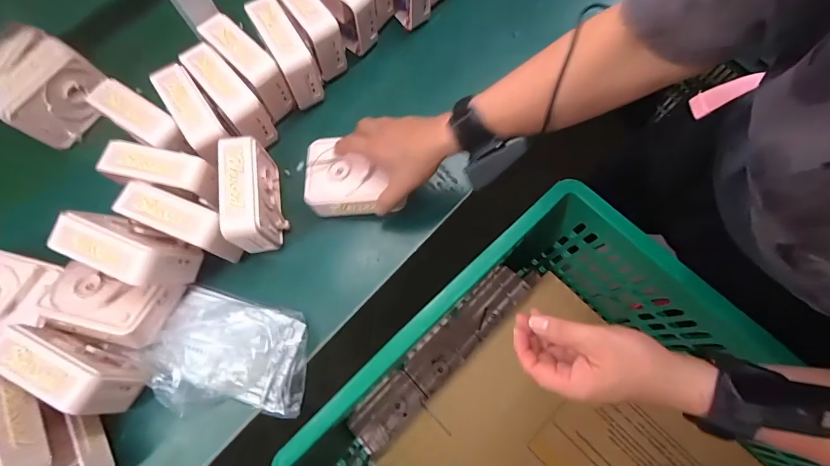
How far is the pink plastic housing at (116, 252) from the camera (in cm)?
45.1
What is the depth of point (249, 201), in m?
0.459
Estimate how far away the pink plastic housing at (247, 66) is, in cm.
53.4
